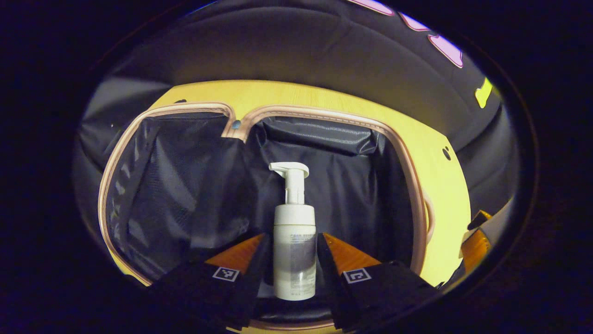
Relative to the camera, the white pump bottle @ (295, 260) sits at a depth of 0.10 m.
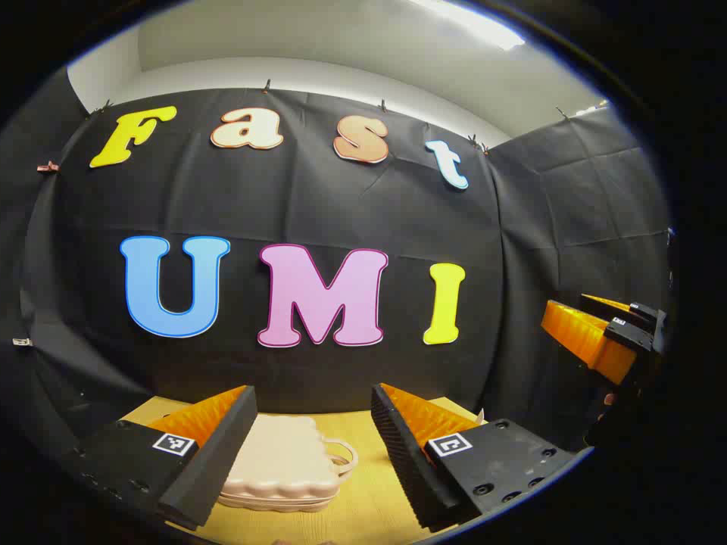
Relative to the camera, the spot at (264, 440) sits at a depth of 0.35 m.
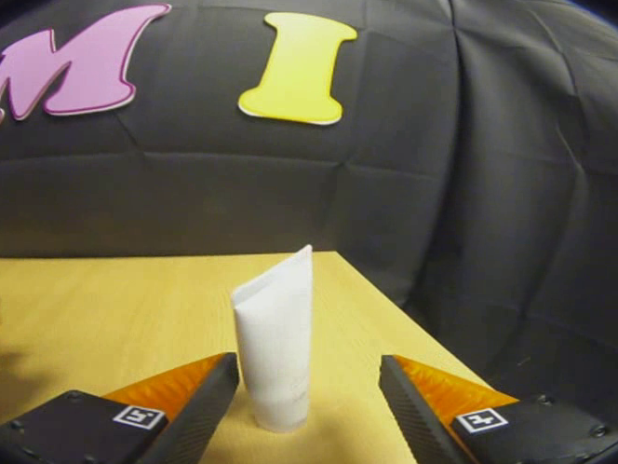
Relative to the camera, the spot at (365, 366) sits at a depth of 0.23 m.
